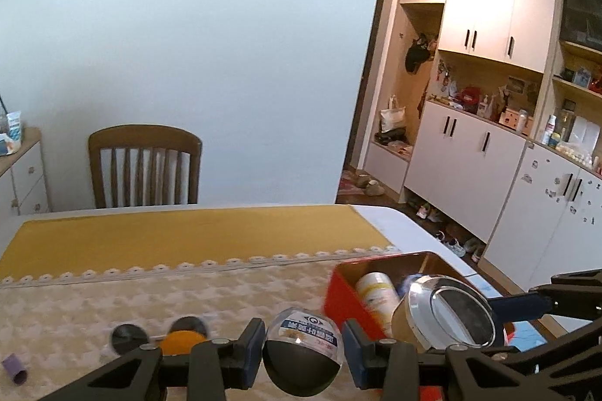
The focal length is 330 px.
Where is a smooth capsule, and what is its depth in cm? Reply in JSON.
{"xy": [302, 352], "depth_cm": 13.6}
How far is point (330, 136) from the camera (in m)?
1.351
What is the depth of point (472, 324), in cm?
16.5
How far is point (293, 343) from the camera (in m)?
0.138
